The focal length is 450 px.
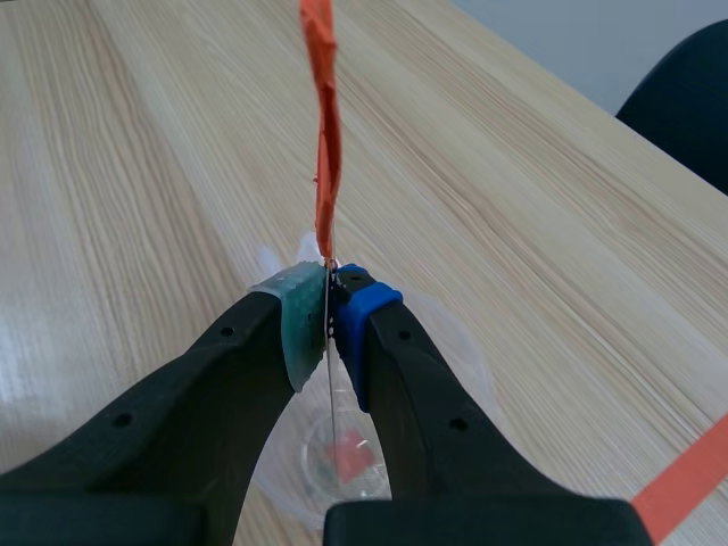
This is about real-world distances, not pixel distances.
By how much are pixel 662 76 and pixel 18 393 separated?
64.7 centimetres

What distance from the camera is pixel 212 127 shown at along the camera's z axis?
0.361 m

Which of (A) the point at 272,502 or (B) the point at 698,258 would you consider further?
(B) the point at 698,258

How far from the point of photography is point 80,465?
0.180 feet

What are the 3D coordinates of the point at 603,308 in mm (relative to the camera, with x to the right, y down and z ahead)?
(155, 26, 296)

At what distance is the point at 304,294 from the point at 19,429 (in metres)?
0.199

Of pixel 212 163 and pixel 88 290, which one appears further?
pixel 212 163

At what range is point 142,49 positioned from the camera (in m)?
0.417

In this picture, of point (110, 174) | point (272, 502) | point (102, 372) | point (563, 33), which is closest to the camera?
point (272, 502)

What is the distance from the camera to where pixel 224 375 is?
79mm

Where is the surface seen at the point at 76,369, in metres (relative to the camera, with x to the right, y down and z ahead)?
(-0.157, 0.052, 0.234)

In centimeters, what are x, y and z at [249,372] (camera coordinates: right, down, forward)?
(-2.4, 2.0, 8.8)

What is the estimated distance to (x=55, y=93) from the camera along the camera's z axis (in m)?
0.366

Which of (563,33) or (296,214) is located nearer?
(296,214)

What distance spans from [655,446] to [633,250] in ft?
0.484

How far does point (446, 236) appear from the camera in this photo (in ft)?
1.047

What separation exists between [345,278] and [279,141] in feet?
0.910

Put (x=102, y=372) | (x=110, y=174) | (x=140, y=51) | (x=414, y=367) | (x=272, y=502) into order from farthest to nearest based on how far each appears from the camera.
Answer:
(x=140, y=51)
(x=110, y=174)
(x=102, y=372)
(x=272, y=502)
(x=414, y=367)

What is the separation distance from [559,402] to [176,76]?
1.326ft

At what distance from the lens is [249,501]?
0.677 ft

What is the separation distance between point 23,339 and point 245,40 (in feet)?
1.139

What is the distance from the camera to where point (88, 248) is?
28.0 cm

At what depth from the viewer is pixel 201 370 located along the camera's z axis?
2.93 inches
